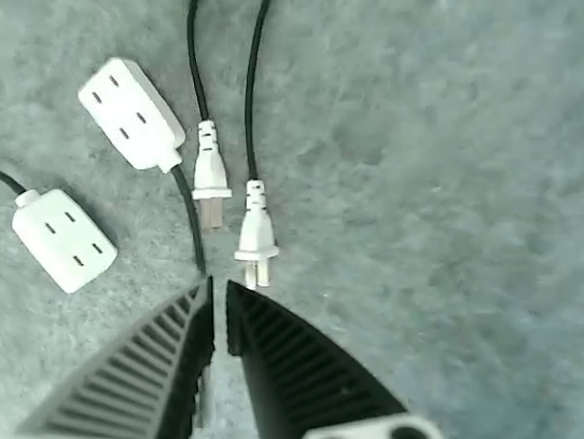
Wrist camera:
the spot at pixel (x=519, y=104) distance to camera (millimetres): 226
the spot at pixel (x=204, y=132) depth (millimetres): 245
line length the spot at pixel (x=216, y=175) to the spot at pixel (x=341, y=409) (millimetres): 174
the spot at pixel (x=341, y=409) distance from lens (millimetres): 86
Euclidean the spot at pixel (x=98, y=124)–the spot at pixel (x=204, y=132) (millimetres): 61
the spot at pixel (x=216, y=175) z-depth (millimetres): 245
the spot at pixel (x=311, y=245) camera distance (millimetres): 255
